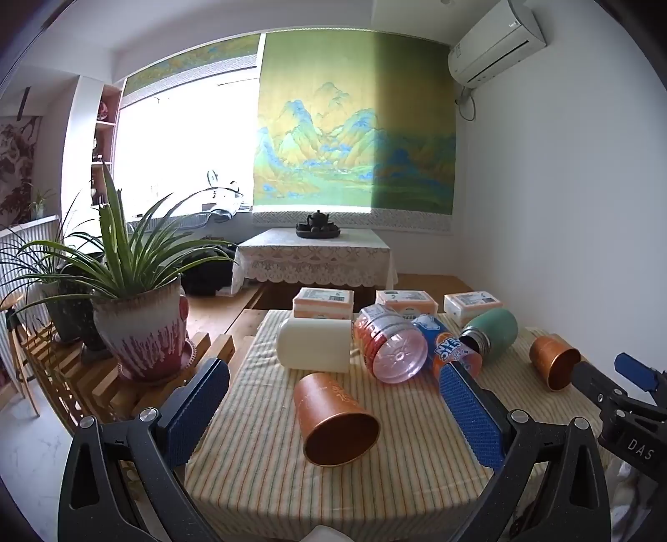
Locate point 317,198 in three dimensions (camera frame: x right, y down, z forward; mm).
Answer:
(-129, -594, 1710)

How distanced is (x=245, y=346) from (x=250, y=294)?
0.997 meters

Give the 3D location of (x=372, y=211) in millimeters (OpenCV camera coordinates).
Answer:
(260, -509, 1736)

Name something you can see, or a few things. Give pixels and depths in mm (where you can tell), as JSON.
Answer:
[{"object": "green flask", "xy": [491, 334], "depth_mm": 327}, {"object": "potted plant", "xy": [142, 317], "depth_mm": 251}, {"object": "clear pink bottle", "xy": [389, 344]}, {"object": "orange soda bottle", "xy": [447, 344], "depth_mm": 310}, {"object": "cream container", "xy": [315, 344], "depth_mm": 320}]

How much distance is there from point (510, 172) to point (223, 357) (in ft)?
5.078

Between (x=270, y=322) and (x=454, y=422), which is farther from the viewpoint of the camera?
(x=270, y=322)

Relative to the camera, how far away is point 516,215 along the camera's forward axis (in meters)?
1.089

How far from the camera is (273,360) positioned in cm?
36.5

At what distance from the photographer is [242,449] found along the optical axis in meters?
0.211

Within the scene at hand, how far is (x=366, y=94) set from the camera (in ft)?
4.698

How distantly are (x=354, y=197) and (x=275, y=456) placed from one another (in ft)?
5.555

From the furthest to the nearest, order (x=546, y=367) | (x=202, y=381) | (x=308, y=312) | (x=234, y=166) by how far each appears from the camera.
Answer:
(x=234, y=166), (x=308, y=312), (x=546, y=367), (x=202, y=381)

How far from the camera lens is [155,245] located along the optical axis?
303 millimetres

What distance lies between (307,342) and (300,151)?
1.626 meters

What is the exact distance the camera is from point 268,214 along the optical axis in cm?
172.0

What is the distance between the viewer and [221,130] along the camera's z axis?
6.705 feet

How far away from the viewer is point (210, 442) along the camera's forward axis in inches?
8.28

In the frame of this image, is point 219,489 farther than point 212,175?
No
